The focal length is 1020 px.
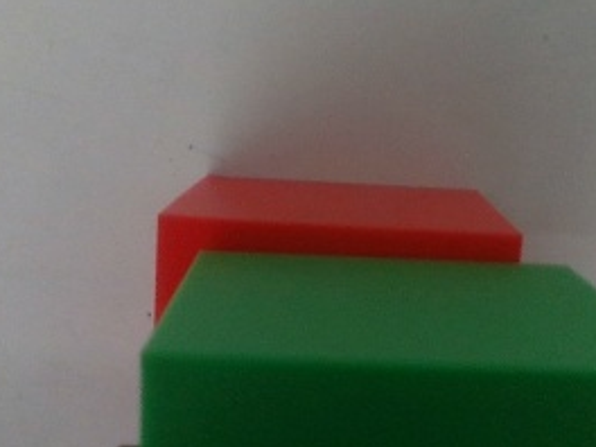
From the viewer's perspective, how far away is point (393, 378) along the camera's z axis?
100mm

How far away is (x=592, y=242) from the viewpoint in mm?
185

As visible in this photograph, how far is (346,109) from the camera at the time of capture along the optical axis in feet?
0.604

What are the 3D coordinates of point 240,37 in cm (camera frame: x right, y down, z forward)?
(-1.0, -3.3, 18.3)

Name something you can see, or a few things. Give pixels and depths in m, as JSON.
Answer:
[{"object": "red cube", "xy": [337, 222], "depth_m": 0.159}]

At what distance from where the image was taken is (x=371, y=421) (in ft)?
0.326

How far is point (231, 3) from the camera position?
182 mm

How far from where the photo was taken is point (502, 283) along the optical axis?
146 mm

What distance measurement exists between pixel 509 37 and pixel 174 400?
107mm

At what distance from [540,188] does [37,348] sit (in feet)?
0.323

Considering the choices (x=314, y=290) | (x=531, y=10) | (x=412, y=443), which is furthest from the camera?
(x=531, y=10)

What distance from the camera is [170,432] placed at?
0.324 feet

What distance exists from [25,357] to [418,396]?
11.4 cm

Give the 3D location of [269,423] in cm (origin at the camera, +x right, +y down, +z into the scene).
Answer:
(-0.3, 1.9, 9.9)

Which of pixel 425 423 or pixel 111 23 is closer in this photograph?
pixel 425 423

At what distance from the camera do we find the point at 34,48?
18.5 cm

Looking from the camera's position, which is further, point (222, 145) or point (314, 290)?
point (222, 145)

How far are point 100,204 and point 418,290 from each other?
7.6 centimetres
